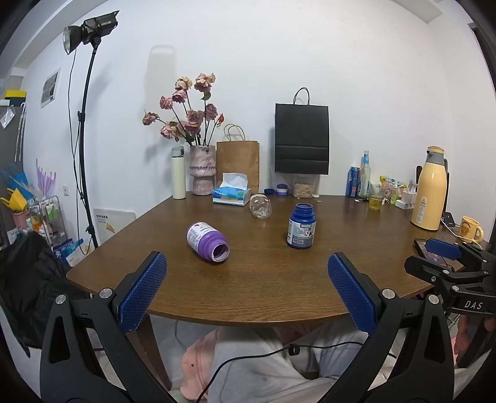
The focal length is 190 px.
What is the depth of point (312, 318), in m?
0.221
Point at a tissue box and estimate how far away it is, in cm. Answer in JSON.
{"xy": [231, 194], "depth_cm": 74.3}
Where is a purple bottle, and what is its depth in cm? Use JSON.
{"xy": [207, 238], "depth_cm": 35.2}
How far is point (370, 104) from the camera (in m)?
0.831
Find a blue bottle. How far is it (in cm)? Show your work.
Pixel: (301, 225)
Endpoints: (288, 224), (315, 227)
Size in pixels = √((315 − 288)² + (227 − 224)²) = 27 px
Physical size ≈ 6.2 cm
Distance = focal length × physical size ÷ size in pixels = 190 × 6.2 ÷ 27 = 43.6 cm
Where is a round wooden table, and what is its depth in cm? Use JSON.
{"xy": [279, 279], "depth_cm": 31.7}
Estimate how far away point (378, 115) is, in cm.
84.4
